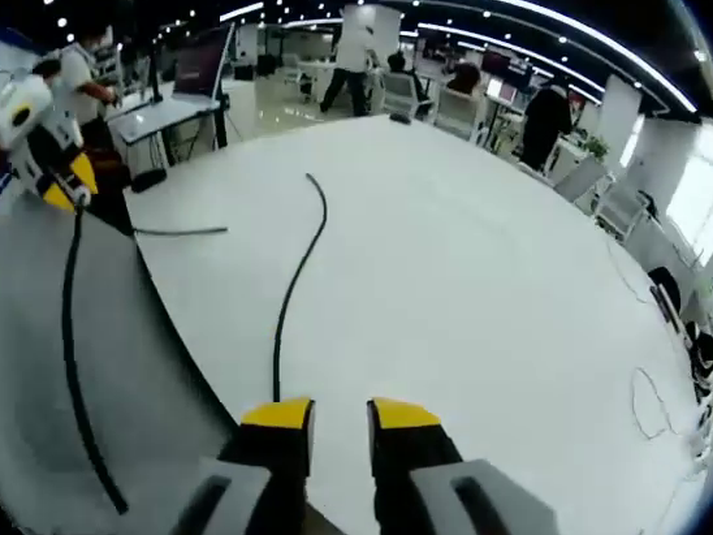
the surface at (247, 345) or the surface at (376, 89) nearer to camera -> the surface at (247, 345)
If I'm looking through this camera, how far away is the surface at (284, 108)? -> 367.9 centimetres
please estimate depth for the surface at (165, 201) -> 45.9 centimetres
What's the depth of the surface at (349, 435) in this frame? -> 23.7 centimetres
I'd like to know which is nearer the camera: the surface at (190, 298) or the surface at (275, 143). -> the surface at (190, 298)
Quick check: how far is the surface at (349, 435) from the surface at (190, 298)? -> 26.2 centimetres
